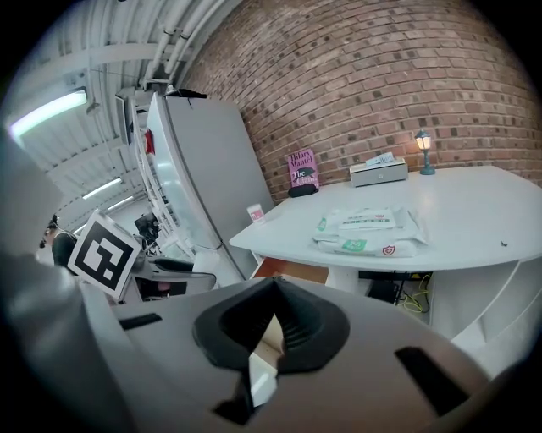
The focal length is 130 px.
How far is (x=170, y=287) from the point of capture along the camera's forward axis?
0.120 metres

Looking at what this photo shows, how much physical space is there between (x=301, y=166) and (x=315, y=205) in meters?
0.343

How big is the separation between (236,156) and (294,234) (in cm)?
62.6

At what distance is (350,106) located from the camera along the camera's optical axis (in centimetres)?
47.0

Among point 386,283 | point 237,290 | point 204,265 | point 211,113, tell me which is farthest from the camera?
point 386,283

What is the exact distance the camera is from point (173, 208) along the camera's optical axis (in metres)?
0.752

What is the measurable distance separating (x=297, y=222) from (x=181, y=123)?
698 millimetres

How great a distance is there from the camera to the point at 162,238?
10.210 feet

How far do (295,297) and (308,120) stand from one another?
82.1 centimetres

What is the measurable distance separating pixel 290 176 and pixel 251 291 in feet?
2.771

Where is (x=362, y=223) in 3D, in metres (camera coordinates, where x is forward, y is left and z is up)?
(0.191, -0.149, -0.014)

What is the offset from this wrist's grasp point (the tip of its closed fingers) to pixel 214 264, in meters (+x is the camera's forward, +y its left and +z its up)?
(0.085, 0.090, -0.027)

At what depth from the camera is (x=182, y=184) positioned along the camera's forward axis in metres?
0.475

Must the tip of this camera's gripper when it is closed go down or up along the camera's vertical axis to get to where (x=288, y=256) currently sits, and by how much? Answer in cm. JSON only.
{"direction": "down", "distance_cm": 3.9}

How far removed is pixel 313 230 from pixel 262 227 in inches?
7.93

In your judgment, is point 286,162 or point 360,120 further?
point 286,162

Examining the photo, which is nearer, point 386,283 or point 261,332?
point 261,332

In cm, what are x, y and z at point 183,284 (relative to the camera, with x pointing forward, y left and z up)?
(13.2, 11.6, -8.9)

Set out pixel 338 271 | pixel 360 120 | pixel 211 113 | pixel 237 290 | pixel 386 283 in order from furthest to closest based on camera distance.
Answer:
pixel 386 283, pixel 211 113, pixel 360 120, pixel 338 271, pixel 237 290

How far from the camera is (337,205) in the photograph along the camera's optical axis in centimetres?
41.3

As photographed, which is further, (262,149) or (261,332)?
(262,149)

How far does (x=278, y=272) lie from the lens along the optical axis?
556mm

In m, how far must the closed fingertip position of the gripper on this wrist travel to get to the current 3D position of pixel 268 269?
0.465

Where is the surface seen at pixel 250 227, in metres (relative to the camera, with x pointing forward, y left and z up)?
(0.513, 0.097, -0.051)

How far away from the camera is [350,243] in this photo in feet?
0.587

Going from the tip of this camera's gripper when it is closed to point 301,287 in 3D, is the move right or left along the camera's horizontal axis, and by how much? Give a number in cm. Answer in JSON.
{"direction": "right", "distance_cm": 2.7}

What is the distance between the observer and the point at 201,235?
61.2 cm
